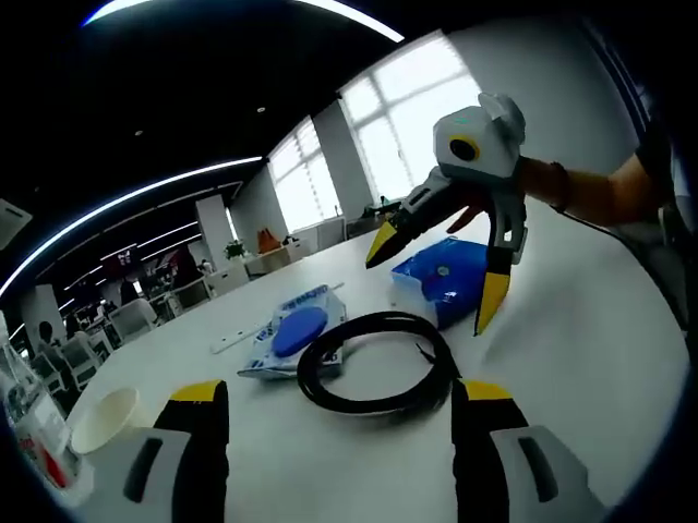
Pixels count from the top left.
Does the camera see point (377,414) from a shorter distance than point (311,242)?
Yes.
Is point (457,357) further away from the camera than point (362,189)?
No.
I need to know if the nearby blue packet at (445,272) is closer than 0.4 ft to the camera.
No.
